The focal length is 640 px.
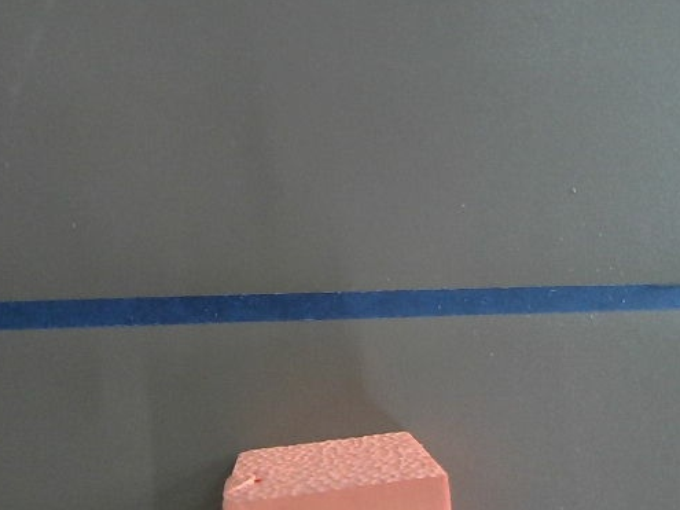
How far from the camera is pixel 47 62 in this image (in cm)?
23.1

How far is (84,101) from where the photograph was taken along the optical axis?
0.231 meters

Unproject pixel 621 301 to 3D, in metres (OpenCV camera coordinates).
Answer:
(0.106, 0.018, 0.239)

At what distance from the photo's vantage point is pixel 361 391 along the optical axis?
0.229 m

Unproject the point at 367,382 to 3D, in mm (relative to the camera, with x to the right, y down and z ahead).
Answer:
(10, 46, 230)

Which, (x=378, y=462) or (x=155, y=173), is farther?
(x=155, y=173)

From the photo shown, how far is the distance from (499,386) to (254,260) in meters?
0.100

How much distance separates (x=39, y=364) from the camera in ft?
0.729

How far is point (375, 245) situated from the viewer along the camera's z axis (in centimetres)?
23.4

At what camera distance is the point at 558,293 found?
23.7cm

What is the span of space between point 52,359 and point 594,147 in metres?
0.212

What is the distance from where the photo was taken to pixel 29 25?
9.12 inches

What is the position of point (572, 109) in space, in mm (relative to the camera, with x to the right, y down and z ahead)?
(90, -56, 243)

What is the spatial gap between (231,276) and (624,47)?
0.176m

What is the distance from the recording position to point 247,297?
229mm

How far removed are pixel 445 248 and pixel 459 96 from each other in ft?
0.191

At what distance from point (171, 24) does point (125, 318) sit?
0.109 meters

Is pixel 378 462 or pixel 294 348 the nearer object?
pixel 378 462

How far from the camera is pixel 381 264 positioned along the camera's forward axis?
233 mm

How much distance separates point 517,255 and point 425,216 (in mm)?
38

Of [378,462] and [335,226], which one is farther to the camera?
[335,226]
